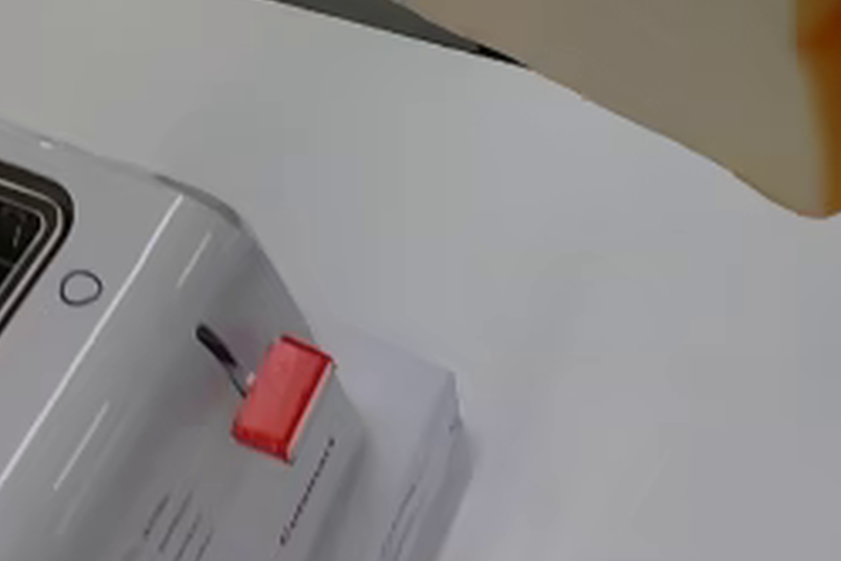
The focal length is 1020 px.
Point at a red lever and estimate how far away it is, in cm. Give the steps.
Location: (278, 397)
Edges: (257, 448), (306, 344)
Size in the image = √((306 − 257)² + (448 − 344)²) = 115 px
Real size ≈ 3.6 cm
Depth = focal length × real size / size in the image = 1020 × 3.6 / 115 = 31.9 cm
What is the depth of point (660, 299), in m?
0.524
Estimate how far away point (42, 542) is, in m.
0.276
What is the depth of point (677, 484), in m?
0.474
